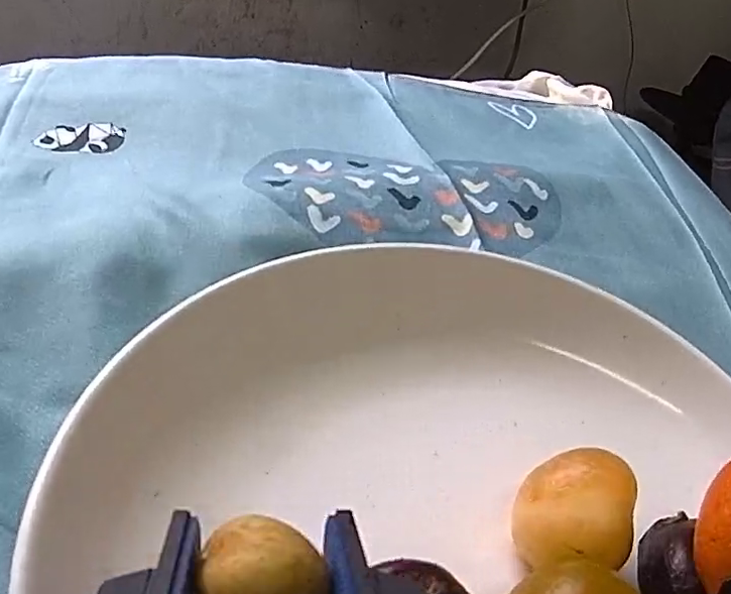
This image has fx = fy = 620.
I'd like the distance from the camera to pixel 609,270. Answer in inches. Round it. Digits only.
12
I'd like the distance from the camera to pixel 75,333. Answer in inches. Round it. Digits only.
7
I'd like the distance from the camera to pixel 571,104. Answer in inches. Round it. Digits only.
20
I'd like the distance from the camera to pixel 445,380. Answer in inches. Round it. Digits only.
8
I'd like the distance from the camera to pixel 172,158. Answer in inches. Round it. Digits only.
12
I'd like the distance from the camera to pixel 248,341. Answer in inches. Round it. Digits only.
7
